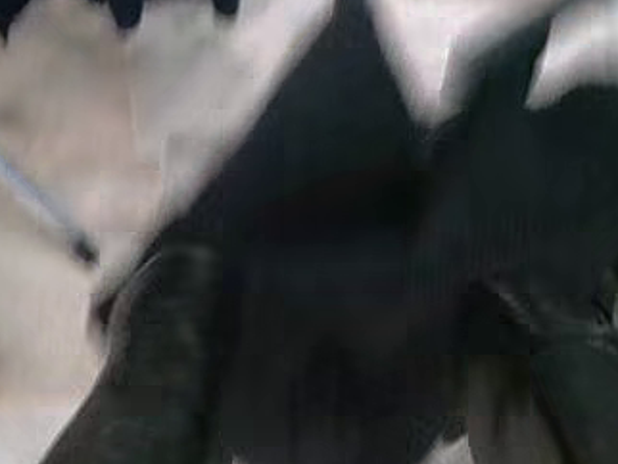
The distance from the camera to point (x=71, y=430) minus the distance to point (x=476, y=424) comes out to -0.9 inches.
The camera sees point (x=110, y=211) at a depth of 36.5 inches.
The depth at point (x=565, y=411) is 2.6 inches.
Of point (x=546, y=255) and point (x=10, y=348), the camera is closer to point (x=546, y=255).
